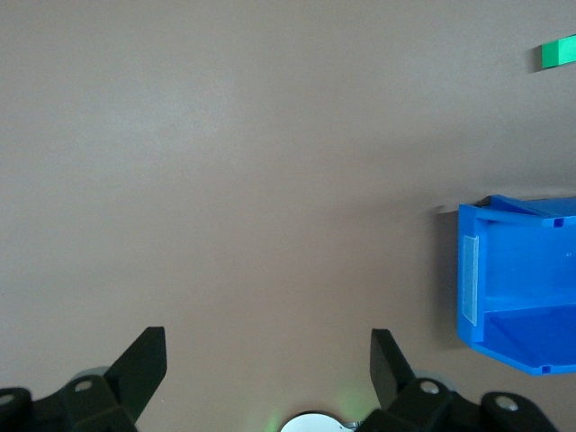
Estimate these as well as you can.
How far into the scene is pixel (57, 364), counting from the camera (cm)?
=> Around 68.2 cm.
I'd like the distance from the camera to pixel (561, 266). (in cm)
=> Around 61.3 cm.
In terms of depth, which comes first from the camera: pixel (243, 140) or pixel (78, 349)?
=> Pixel (243, 140).
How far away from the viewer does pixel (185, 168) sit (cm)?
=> Around 58.9 cm.
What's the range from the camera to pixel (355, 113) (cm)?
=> Around 56.8 cm.
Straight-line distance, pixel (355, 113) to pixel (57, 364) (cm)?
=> Around 73.7 cm.
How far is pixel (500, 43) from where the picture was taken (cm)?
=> Around 53.8 cm.
